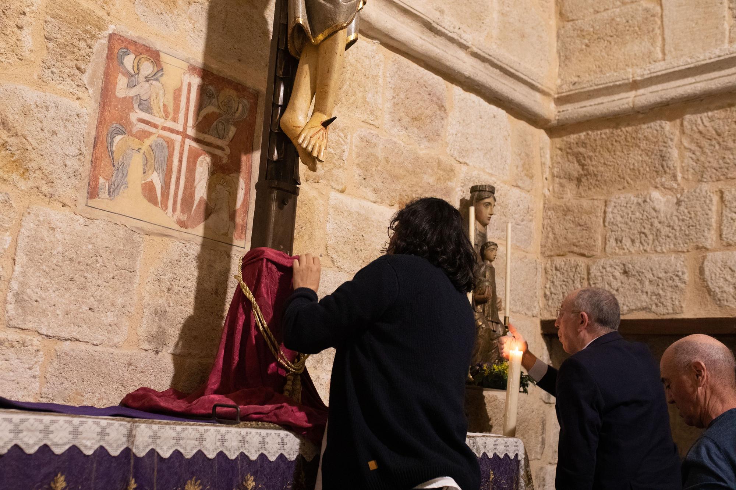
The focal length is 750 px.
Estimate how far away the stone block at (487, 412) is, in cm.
398.8
